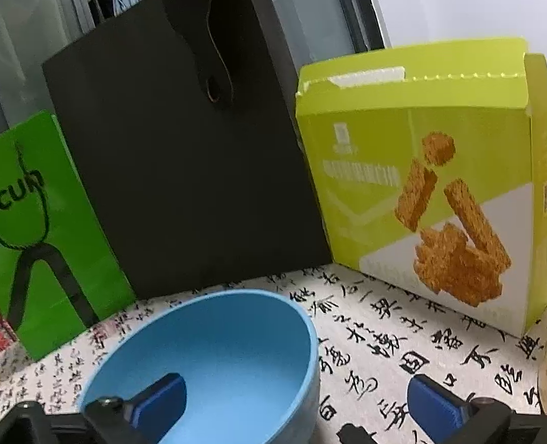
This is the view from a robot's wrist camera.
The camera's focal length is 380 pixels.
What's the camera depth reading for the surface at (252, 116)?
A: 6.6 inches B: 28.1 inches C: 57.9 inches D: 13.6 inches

D

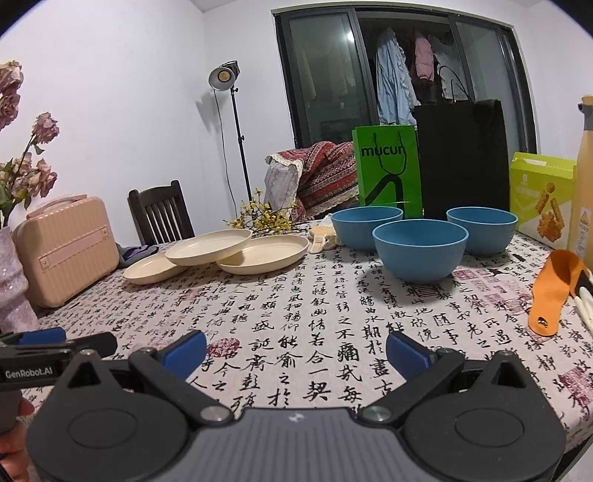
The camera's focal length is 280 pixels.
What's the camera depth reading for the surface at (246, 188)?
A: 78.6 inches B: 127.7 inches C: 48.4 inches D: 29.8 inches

A

